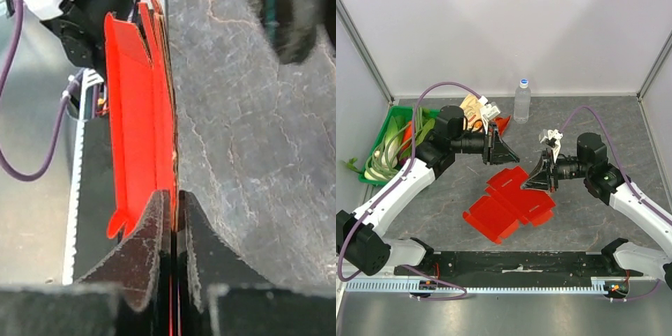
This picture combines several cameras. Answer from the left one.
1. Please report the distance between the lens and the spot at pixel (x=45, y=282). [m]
0.487
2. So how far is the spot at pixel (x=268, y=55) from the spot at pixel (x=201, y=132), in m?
0.111
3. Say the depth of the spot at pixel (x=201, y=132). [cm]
48.0
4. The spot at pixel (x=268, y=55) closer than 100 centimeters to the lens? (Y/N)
Y.
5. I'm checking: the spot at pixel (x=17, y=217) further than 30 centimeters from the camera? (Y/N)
Y.
